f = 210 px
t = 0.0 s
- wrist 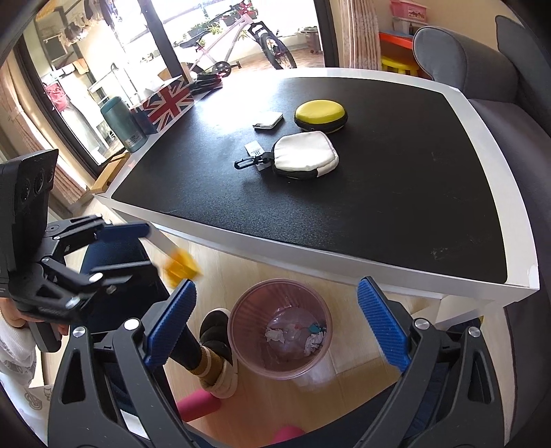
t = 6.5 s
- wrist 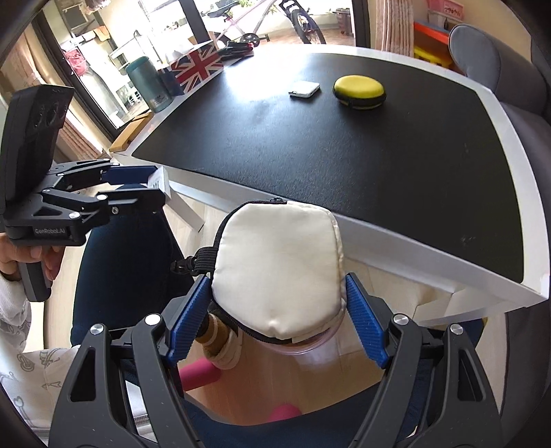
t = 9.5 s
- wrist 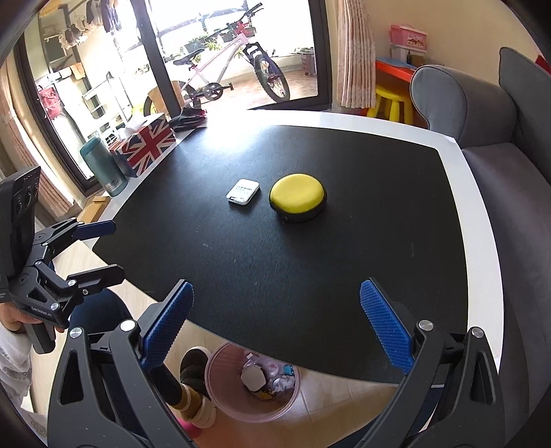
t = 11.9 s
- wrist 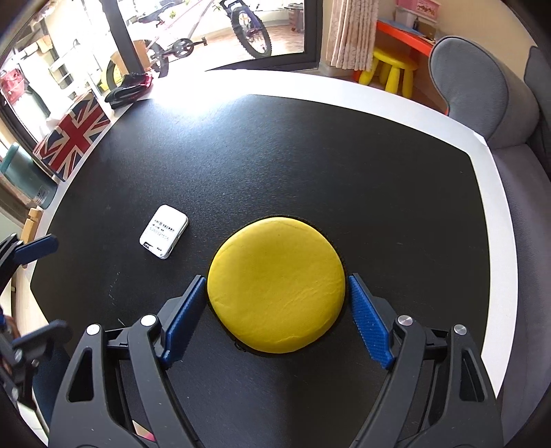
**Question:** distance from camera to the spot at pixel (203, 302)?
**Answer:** 10.4 cm

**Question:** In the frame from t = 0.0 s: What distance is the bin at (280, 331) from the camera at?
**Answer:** 53.6 cm

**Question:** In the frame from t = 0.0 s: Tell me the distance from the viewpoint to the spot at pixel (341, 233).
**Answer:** 19.1 cm

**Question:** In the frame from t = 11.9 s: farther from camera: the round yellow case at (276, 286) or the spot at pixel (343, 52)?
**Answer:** the spot at pixel (343, 52)

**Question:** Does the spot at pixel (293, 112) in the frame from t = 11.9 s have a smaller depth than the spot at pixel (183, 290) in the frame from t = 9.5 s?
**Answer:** no

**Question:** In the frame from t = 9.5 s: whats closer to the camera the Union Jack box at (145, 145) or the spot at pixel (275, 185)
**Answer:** the spot at pixel (275, 185)

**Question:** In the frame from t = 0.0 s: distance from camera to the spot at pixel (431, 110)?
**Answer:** 27.2 cm

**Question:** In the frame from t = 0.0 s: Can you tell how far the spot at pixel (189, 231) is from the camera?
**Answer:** 26.3 cm

